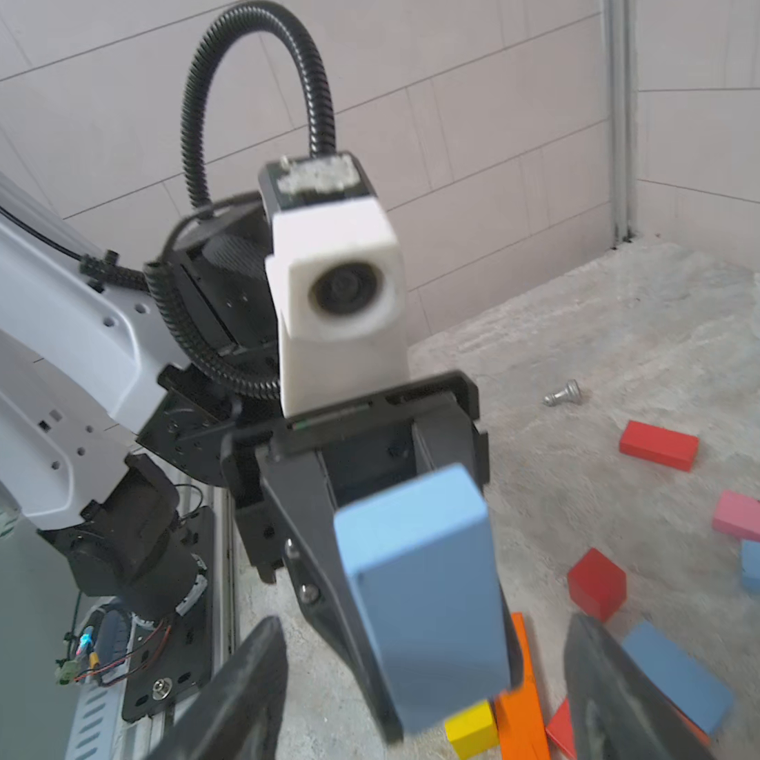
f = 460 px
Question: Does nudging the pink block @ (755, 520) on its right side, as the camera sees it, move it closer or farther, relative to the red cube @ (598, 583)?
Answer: Closer.

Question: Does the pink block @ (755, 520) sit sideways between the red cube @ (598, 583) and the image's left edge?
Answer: No.

